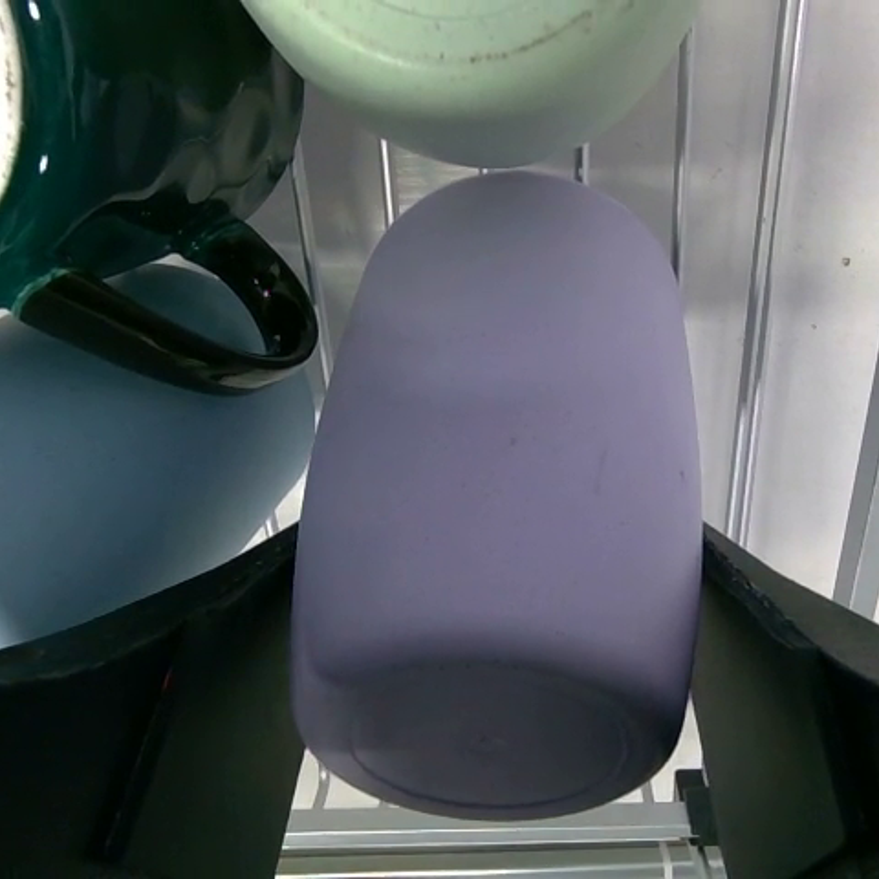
If I nudge the blue cup at [99, 477] away from the lavender cup at [502, 495], which way does it travel in the photo, right or left?
Options: right | left
left
Consider two statements: the lavender cup at [502, 495] is to the right of the dark green mug, and the lavender cup at [502, 495] is to the left of the dark green mug. Which statement fails, the second claim or the first claim?
Options: the first claim | the second claim
the second claim
Which of the lavender cup at [502, 495] or the dark green mug sits with a smaller gap to the image's lower border?
Options: the dark green mug | the lavender cup
the lavender cup
After a vertical flip of this frame, where would the dark green mug appear: right or left?
Options: right | left
left
If y increases upward from the bottom of the image, is the y of the dark green mug minus the y of the lavender cup at [502, 495] negative or positive?
Options: positive | negative
positive
As seen from the camera, a string stretched from the blue cup at [99, 477] to the gripper would run in which direction, right or left?
Options: left | right
right
